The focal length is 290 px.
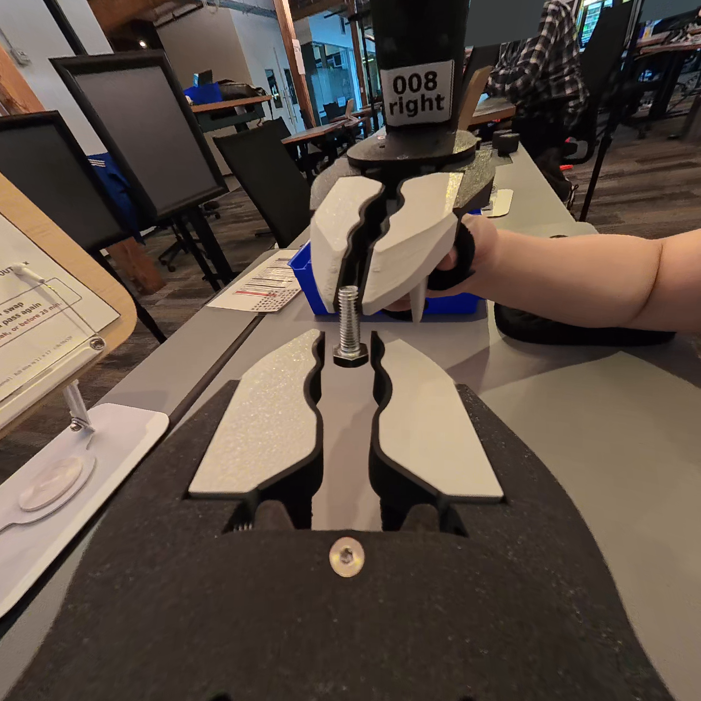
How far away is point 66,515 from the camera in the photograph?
12.14 inches

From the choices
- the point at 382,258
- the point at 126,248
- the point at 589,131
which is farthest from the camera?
the point at 126,248

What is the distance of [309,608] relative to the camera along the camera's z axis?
0.142 feet

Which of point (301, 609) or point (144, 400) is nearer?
point (301, 609)

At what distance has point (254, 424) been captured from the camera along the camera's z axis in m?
0.08

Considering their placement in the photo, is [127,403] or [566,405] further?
[127,403]

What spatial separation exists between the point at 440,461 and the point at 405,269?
6.8 centimetres

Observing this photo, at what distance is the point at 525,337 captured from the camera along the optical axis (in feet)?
1.21

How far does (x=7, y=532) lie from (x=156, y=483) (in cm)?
43.0

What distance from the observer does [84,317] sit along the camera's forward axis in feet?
0.99

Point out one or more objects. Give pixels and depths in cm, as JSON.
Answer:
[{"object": "grey table", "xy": [569, 436], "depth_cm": 27.2}, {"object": "steel bolt", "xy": [349, 322], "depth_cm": 10.8}]

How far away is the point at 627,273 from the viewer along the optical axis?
0.28 meters

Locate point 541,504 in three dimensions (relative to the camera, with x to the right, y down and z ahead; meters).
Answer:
(0.040, 0.032, 0.062)

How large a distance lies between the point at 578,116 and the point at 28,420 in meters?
3.48

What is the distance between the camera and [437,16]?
137 mm

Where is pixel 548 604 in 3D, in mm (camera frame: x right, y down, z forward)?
(30, 39, 45)

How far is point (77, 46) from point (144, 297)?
72.77 inches

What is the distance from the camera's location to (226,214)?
4.72m
